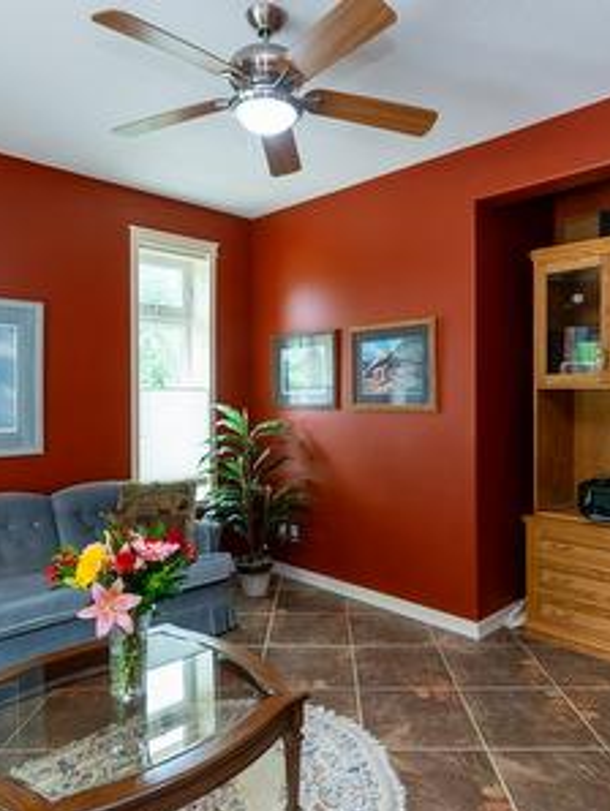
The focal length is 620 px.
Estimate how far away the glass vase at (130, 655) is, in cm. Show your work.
Edges: (138, 616), (133, 705)
Actual size ~ 28.8 cm
Size in the image = sqrt((138 - 133)**2 + (705 - 616)**2) = 89 px
Depth = focal length * actual size / size in the image = 620 * 28.8 / 89 = 200.6 cm
